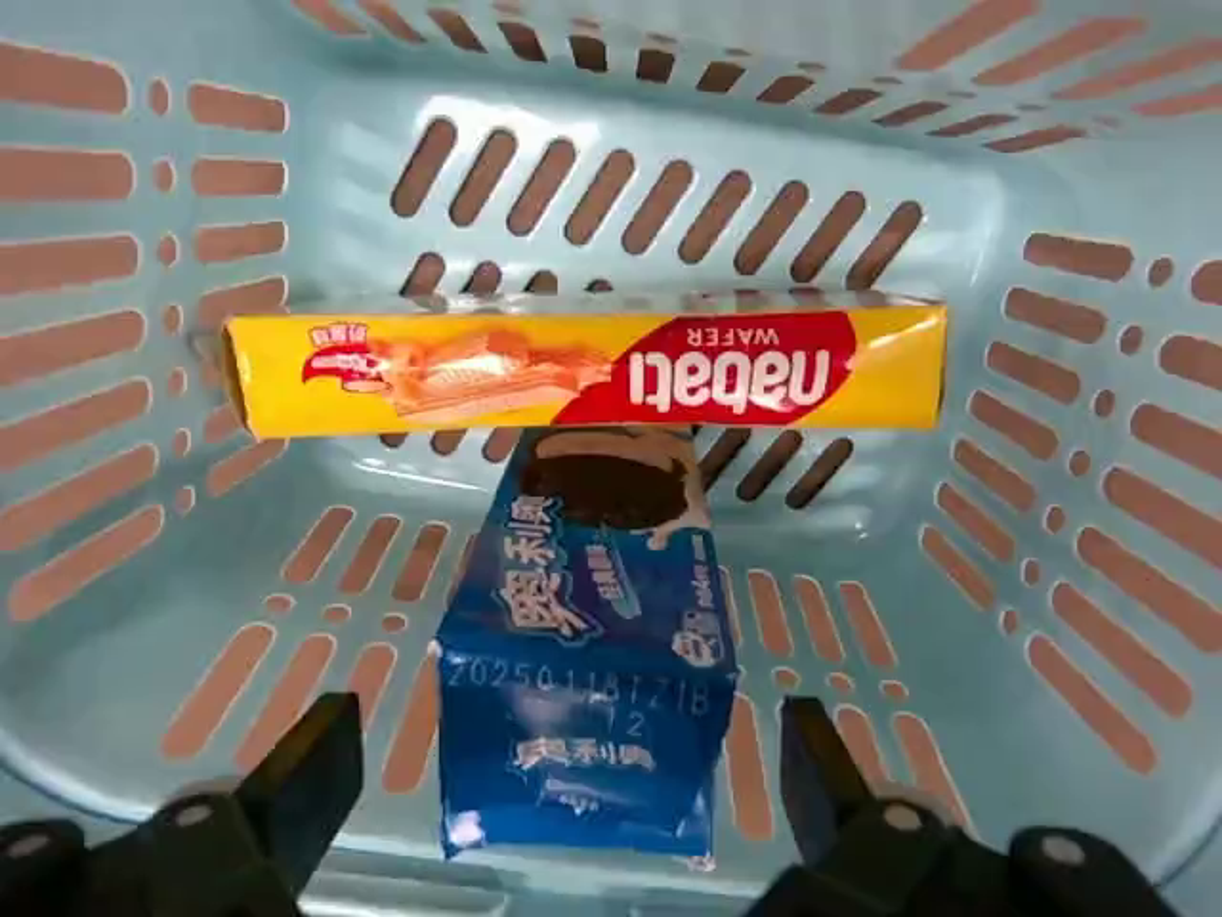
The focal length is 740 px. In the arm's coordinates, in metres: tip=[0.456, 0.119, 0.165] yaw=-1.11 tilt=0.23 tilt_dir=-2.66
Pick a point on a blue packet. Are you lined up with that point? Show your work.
Blue packet: pixel (583, 690)
Going straight down, the gripper lands at: (575, 709)
Error right in the image: about 0.003 m
Error up in the image: about 0.012 m
Image right, in the arm's axes = (cos(yaw), sin(yaw)) = (cos(-1.11), sin(-1.11)) = (0.445, -0.896)
Image up, in the arm's axes = (-sin(yaw), cos(yaw)) = (0.896, 0.445)
Move = error right * image right + error up * image up = 0.003 * (0.445, -0.896) + 0.012 * (0.896, 0.445) = (0.012, 0.003) m
New position = tip + move = (0.456, 0.119) + (0.012, 0.003) = (0.468, 0.122) m
Length of the move = sqrt(0.012^2 + 0.003^2) = 0.012 m
Lined up (within 0.02 m)? 0.012 < 0.02, so yes
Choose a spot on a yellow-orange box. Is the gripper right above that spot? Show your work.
Yellow-orange box: pixel (583, 369)
Going straight down, the gripper lands at: (575, 709)
Error right in the image: about 0.000 m
Error up in the image: about 0.058 m
Image right, in the arm's axes = (cos(yaw), sin(yaw)) = (cos(-1.11), sin(-1.11)) = (0.445, -0.896)
Image up, in the arm's axes = (-sin(yaw), cos(yaw)) = (0.896, 0.445)
Move = error right * image right + error up * image up = 0.000 * (0.445, -0.896) + 0.058 * (0.896, 0.445) = (0.052, 0.026) m
New position = tip + move = (0.456, 0.119) + (0.052, 0.026) = (0.508, 0.145) m
Length of the move = sqrt(0.052^2 + 0.026^2) = 0.058 m
Lined up (within 0.02 m)? 0.058 >= 0.02, so no
